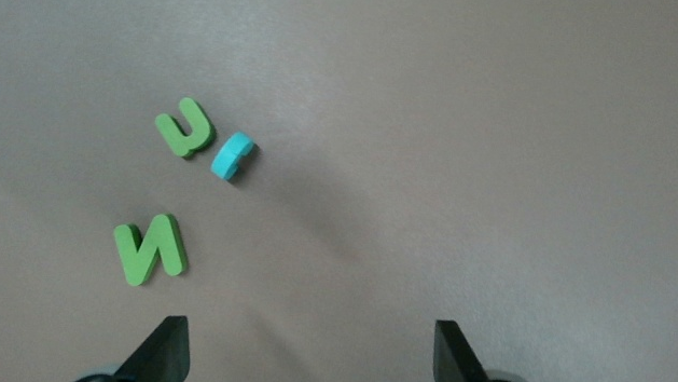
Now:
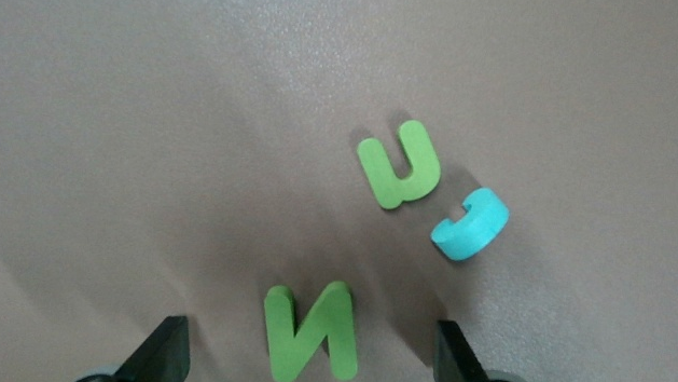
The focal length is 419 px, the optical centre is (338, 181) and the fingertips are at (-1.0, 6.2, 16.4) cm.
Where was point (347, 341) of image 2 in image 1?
[172, 250]
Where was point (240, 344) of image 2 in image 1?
[102, 260]
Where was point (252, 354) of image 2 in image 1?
[111, 266]
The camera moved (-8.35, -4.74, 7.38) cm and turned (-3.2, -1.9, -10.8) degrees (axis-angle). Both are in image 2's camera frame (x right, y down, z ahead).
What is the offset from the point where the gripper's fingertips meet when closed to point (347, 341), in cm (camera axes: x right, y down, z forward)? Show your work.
In image 1: (172, 250)
Lens distortion: small
With the camera's turn undone = (172, 250) rotated by (3.2, 1.9, 10.8) degrees = (181, 195)
Parallax in x = 181 - 347 = -166 px
Pixels from centre = 181 - 338 = -157 px
Depth = (focal length * move right - pixels from centre * move ahead) / parallax = (419 * (-8.35) - (-157) * 7.38) / (-166) = (-3498.65 - (-1158.66)) / (-166) = -2339.99 / (-166) = 14.1 cm
Right of the camera = (x - centre x) * depth / focal length = (347 - 338) * 14.1 / 419 = 0.3 cm
Down from the camera = (y - centre y) * depth / focal length = (341 - 181) * 14.1 / 419 = 5.4 cm
Offset = (right, down, depth) - fingertips = (0.3, 5.4, 14.1) - (-1.0, 6.2, 16.4) = (1.3, -0.8, -2.3) cm
If I closed now, would that point be between the fingertips? yes
